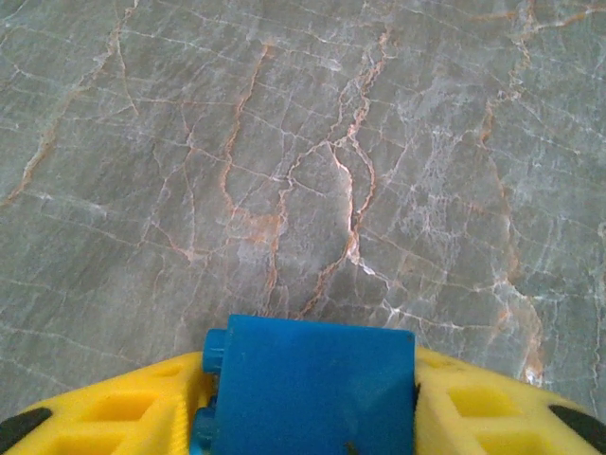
Question: Determine the distance from the blue brick at [312, 392] to the table at [303, 142]. Answer in centimetres. Answer in JSON.
Answer: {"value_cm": 7.9}

Question: Determine the distance from the spot at pixel [399, 414] to the spot at pixel [556, 92]. Answer in centimetres. Answer in JSON.
Answer: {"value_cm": 14.0}

Question: Determine the distance from the spot at pixel [437, 93] to the spot at pixel [227, 97]. Answer in centimetres. Answer in JSON.
Answer: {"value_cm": 7.6}

Question: Determine the distance from the spot at pixel [217, 146] to the spot at pixel [79, 328]. Answer in centimetres. Answer in JSON.
Answer: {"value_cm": 6.5}

Question: the camera and the table at [303, 142] less than 26 cm apart? Answer in JSON.
Answer: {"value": true}

Question: Of the spot at pixel [227, 97] and the blue brick at [312, 392], which lies nearer to the camera? Answer in JSON.
Answer: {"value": "blue brick at [312, 392]"}

